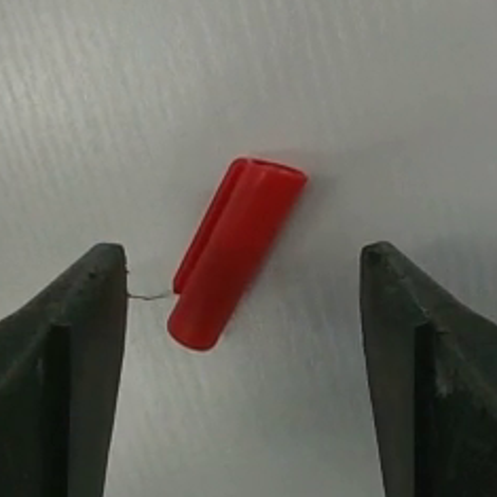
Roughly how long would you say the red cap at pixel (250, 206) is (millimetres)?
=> 41 millimeters.
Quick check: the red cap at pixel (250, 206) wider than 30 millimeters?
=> No.
